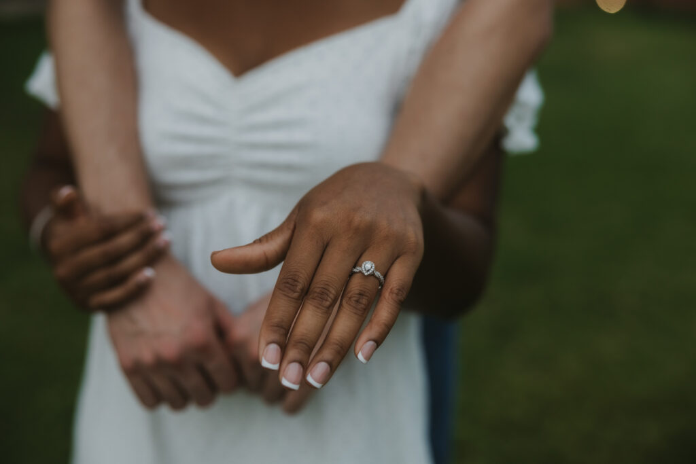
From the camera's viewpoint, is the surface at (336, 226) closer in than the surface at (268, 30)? yes
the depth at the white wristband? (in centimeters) roughly 101.2 cm
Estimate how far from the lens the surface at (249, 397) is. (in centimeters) roughly 95.0 cm
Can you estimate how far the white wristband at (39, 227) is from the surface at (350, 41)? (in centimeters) roughly 35.4 cm
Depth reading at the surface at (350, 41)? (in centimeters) roughly 93.3 cm
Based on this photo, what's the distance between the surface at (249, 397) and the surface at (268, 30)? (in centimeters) roughly 33.5 cm
